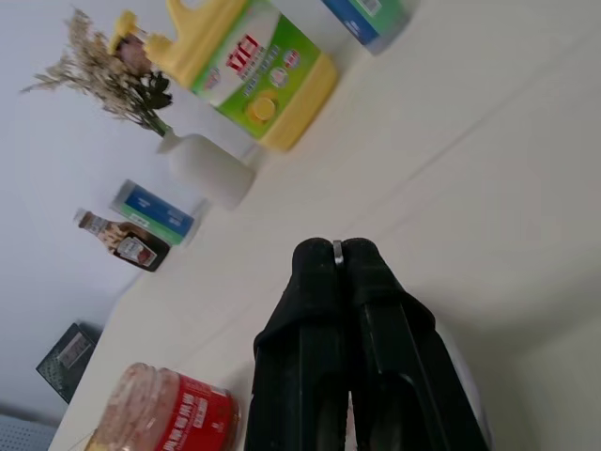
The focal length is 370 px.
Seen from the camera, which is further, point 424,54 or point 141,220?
point 141,220

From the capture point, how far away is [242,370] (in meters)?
0.311

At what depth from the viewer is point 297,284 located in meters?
0.077

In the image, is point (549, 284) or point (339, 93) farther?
point (339, 93)

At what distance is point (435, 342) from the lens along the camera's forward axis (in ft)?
0.214

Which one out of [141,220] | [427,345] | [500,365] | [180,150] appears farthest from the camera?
[141,220]

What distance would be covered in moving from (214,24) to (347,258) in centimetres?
42.7

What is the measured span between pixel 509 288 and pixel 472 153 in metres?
0.103

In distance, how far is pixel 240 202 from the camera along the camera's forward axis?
0.565 meters

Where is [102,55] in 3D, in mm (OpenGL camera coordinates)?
(-241, 212, -454)

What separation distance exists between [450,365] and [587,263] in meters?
0.122

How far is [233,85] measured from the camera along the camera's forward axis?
17.65 inches

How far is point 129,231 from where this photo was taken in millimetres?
748

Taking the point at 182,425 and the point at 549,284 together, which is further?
the point at 182,425

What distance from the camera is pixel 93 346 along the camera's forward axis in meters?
1.044

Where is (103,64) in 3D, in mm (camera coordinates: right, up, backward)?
(-242, 203, -457)

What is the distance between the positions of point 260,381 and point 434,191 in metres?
0.210

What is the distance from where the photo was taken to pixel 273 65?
0.454 meters

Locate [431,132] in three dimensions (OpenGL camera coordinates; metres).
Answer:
(0.102, 0.070, -0.279)

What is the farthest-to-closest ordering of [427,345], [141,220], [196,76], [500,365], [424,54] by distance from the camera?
[141,220] > [196,76] > [424,54] > [500,365] > [427,345]

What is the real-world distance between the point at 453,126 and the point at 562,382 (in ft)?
0.608

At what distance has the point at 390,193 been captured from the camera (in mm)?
279

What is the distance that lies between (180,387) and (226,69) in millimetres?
352
